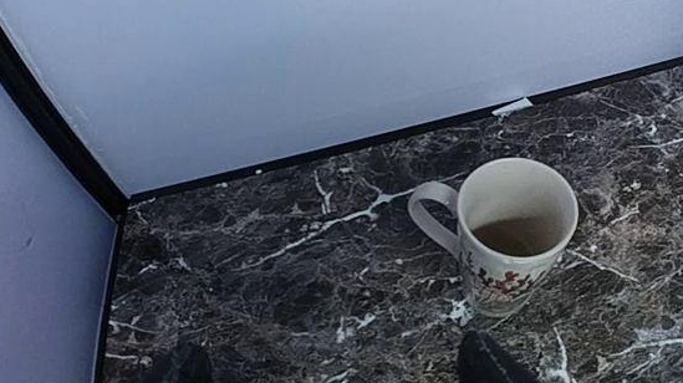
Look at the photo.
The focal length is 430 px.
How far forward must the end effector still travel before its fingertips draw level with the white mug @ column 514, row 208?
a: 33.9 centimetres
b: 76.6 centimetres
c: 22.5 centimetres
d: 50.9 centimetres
c
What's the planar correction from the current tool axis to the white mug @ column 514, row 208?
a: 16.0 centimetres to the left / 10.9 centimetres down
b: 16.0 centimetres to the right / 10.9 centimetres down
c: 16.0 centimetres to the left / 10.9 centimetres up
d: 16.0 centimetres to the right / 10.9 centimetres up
b
